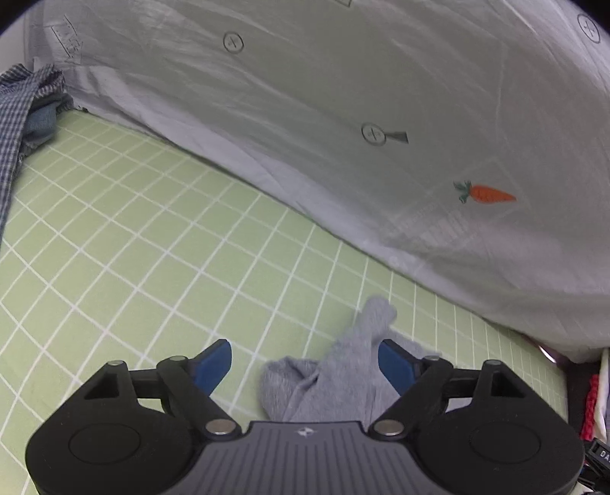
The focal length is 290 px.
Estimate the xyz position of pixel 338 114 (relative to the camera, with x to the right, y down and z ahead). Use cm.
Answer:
(3.6, -15.7, 24.8)

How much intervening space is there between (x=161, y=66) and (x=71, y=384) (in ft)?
1.199

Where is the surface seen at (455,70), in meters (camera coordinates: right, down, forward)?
(0.123, -0.162, 0.158)

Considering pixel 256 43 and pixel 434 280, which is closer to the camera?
pixel 256 43

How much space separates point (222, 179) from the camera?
0.351m

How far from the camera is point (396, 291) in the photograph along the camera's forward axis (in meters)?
0.354

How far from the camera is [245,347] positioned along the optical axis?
0.792 feet

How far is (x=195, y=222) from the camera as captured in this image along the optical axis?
0.297 meters

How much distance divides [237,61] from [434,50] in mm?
197

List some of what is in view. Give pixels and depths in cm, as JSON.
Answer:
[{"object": "white sheet", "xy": [343, 95], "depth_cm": 22.8}, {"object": "green grid mat", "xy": [133, 236], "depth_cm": 25.7}, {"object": "grey cloth", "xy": [327, 376], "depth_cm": 23.3}]

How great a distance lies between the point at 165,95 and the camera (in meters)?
0.288

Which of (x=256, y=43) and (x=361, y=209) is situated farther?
(x=361, y=209)

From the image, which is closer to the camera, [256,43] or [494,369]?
[494,369]

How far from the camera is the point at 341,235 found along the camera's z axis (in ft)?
1.165

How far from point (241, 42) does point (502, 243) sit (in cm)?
37.0

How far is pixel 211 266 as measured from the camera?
27.5cm

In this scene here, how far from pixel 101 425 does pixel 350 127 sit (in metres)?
0.293

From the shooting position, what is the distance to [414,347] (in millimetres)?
305
